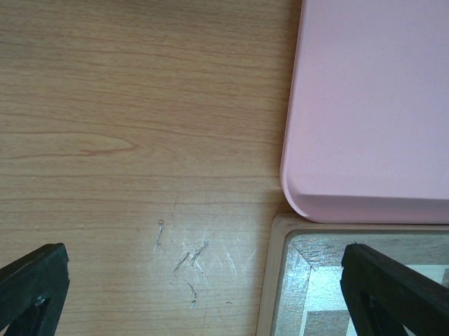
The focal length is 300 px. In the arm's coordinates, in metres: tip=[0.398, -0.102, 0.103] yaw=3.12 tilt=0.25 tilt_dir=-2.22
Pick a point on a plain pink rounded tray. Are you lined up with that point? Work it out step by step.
Plain pink rounded tray: at (365, 159)
Going straight down, the gripper lands at: (183, 178)
Error right in the picture ~ 0.119 m
Error up in the picture ~ 0.009 m
Picture right, in the arm's axes = (cos(yaw), sin(yaw)) = (cos(3.12), sin(3.12)) = (-1.000, 0.022)
Picture up, in the arm's axes = (-sin(yaw), cos(yaw)) = (-0.022, -1.000)
Move = error right * picture right + error up * picture up = 0.119 * (-1.000, 0.022) + 0.009 * (-0.022, -1.000) = (-0.119, -0.006) m
Target = tip + move = (0.398, -0.102) + (-0.119, -0.006) = (0.279, -0.108) m
Length of the move = sqrt((-0.119)**2 + (-0.006)**2) = 0.119 m
Lined up (within 0.02 m)? 0.119 >= 0.02, so no
